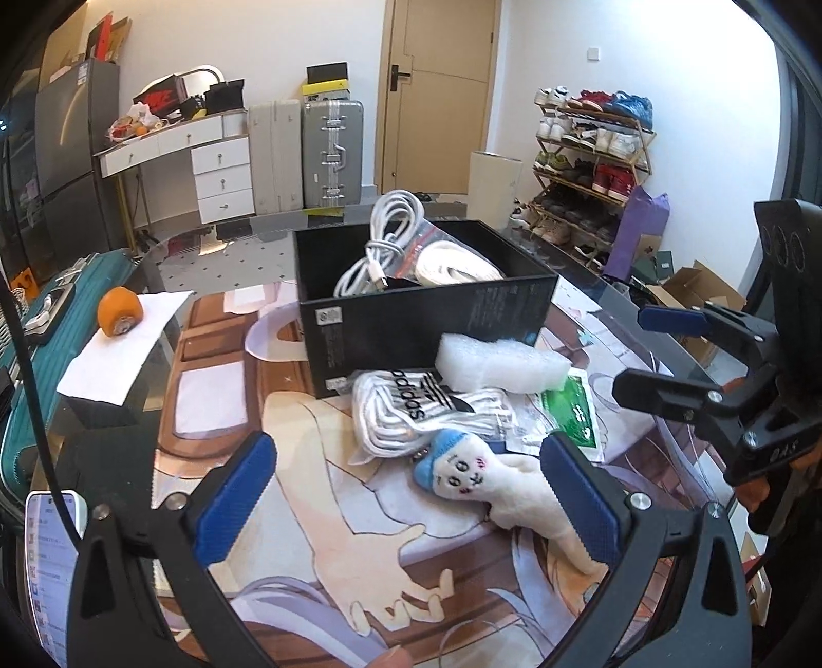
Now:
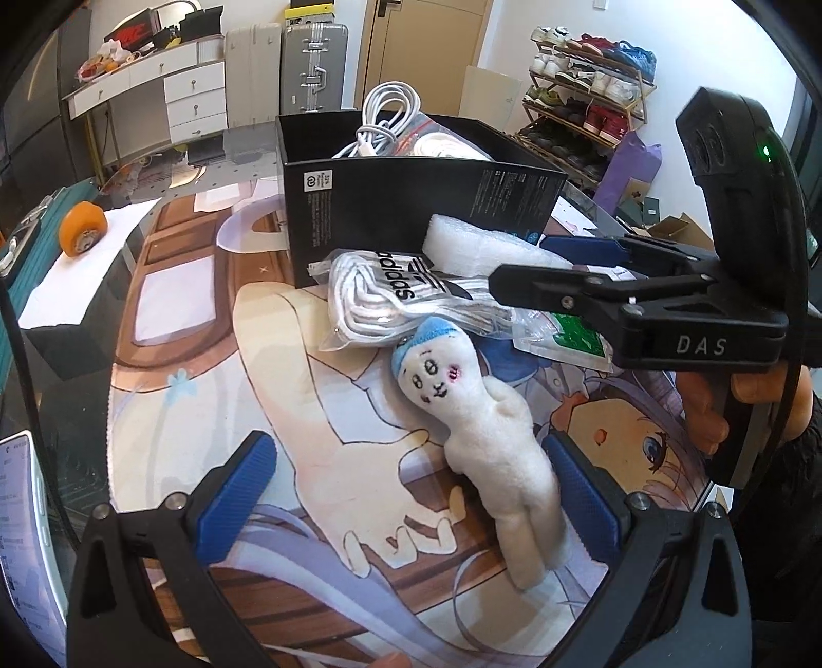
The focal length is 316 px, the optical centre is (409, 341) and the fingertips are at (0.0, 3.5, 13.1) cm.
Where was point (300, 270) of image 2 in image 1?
[319, 384]
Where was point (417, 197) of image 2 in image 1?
[424, 317]
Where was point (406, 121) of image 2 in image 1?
[411, 231]
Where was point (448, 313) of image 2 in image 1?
[455, 426]
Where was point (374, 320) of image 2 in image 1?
[393, 438]
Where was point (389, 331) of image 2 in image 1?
[406, 445]
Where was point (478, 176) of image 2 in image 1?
[472, 296]
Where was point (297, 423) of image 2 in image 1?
[316, 515]
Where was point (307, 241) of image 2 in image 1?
[323, 363]
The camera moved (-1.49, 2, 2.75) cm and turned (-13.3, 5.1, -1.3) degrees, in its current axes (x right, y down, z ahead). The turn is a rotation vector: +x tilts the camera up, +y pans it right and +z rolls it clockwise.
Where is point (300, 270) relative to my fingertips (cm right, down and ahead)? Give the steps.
Same point in image 1: (319, 384)
Lens distortion: too large to triangulate
Depth by eye ~ 15.9 cm
Right of the camera ~ -5.8 cm
Down from the camera ~ -3.8 cm
Offset = (right, down, depth) - fingertips = (-5.8, -3.8, 15.9) - (0.0, 3.5, 13.1) = (-5.8, -7.3, 2.8) cm
Is that point where the fingertips would close? no
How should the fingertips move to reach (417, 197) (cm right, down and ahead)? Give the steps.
Same point in image 1: (424, 317)
Lens distortion: too large to triangulate
Depth by eye ~ 15.0 cm
Right of the camera ~ 0.5 cm
Down from the camera ~ -7.4 cm
Offset = (right, down, depth) - fingertips = (0.5, -7.4, 15.0) - (0.0, 3.5, 13.1) = (0.5, -10.9, 1.9) cm
Is that point where the fingertips would close? no
